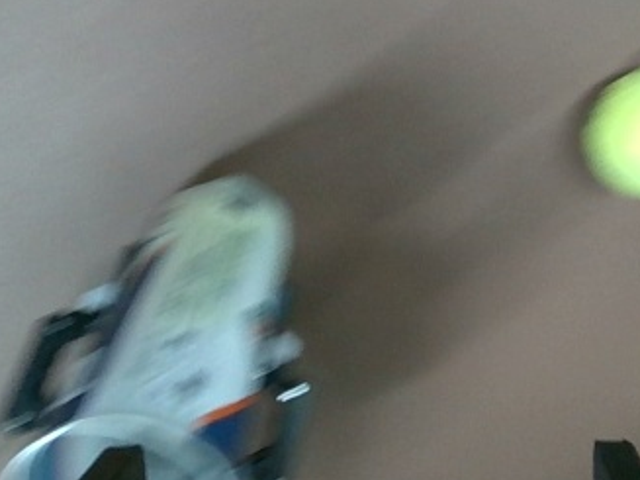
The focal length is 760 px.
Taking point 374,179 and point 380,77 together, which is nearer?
point 380,77

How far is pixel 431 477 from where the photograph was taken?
0.569 metres

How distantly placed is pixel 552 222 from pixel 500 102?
0.285 feet

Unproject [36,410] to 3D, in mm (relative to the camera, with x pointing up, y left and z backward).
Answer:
(-79, 132, -384)

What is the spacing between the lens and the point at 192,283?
1.177 feet

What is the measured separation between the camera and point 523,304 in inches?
19.13

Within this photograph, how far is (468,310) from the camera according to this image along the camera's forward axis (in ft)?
1.611

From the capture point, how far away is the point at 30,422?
38.5 cm

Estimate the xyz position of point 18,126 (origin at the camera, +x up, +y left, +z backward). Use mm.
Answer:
(64, 167, -444)

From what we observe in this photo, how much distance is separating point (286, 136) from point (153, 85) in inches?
3.05

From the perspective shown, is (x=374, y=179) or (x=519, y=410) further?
(x=519, y=410)

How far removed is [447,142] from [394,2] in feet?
0.283

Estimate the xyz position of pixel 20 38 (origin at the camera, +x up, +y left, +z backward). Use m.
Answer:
(0.108, 0.158, -0.418)

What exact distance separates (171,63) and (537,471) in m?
0.388

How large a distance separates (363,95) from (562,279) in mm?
178

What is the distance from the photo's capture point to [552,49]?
15.70 inches

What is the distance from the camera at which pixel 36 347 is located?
15.58 inches

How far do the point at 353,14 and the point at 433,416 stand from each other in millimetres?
289

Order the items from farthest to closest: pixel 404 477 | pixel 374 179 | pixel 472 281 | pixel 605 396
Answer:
pixel 404 477 → pixel 605 396 → pixel 472 281 → pixel 374 179

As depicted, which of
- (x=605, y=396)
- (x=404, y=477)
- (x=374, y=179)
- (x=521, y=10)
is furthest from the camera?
(x=404, y=477)

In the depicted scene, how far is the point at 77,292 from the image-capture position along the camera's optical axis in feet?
1.633

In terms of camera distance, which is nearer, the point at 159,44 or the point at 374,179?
the point at 159,44

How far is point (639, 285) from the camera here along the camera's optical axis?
0.473m
